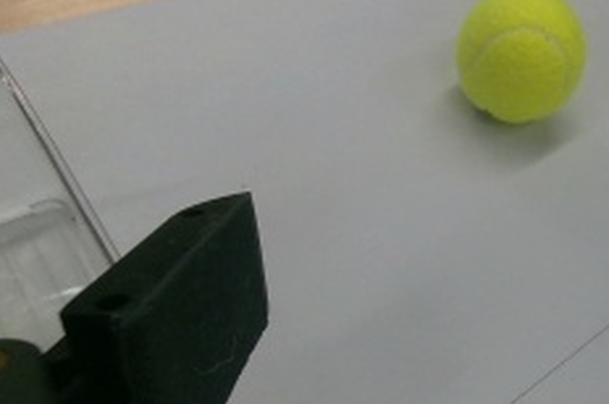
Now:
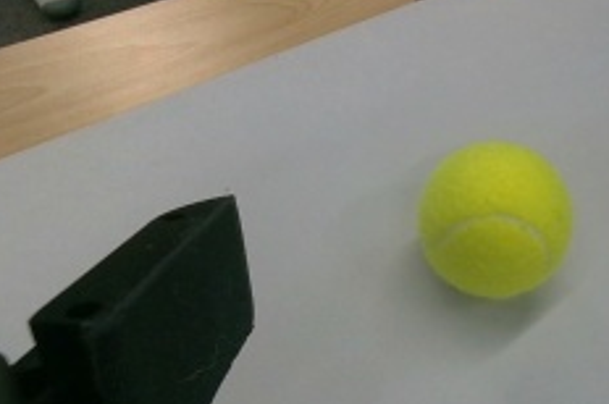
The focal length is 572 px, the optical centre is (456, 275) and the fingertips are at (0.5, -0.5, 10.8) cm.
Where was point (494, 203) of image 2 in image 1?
[523, 17]
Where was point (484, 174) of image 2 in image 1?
out of view
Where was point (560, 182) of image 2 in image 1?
[577, 17]
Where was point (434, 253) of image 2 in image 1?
[470, 72]
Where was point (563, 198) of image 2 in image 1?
[579, 26]
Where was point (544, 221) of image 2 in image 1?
[564, 36]
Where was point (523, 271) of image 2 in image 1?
[547, 79]
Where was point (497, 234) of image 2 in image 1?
[526, 42]
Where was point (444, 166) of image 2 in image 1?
[480, 0]
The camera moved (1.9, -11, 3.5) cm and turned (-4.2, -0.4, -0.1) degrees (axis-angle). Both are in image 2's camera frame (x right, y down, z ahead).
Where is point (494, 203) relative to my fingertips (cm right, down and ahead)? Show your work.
Match in image 1: (523, 17)
Lens distortion: small
Without the rotation = (523, 17) rotated by (4.2, 0.4, 0.1) degrees = (530, -35)
Parallax in y = -35 - 203 = -238 px
Pixels from centre = -35 - 275 = -310 px
Depth = (focal length × move down - pixels from centre × move ahead) / parallax = (572 × (-11) - (-310) × 3.5) / (-238) = (-6292 - (-1085)) / (-238) = -5207 / (-238) = 21.9 cm
Right of the camera = (x - centre x) × depth / focal length = (494 - 456) × 21.9 / 572 = 1.5 cm
Down from the camera = (y - centre y) × depth / focal length = (203 - 275) × 21.9 / 572 = -2.8 cm
Offset = (right, down, depth) - fingertips = (1.5, -2.8, 21.9) - (0.5, -0.5, 10.8) = (1.0, -2.3, 11.1) cm
If I closed now, would that point be between the fingertips? no
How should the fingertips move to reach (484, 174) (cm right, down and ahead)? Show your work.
Match in image 1: out of view, so can't triangulate
Depth ≈ 22.1 cm
Right of the camera = (x - centre x) × depth / focal length = (484 - 456) × 22.1 / 572 = 1.1 cm
Down from the camera = (y - centre y) × depth / focal length = (174 - 275) × 22.1 / 572 = -3.9 cm
Offset = (right, down, depth) - fingertips = (1.1, -3.9, 22.1) - (0.5, -0.5, 10.8) = (0.6, -3.4, 11.3) cm
If I closed now, would that point be between the fingertips? no
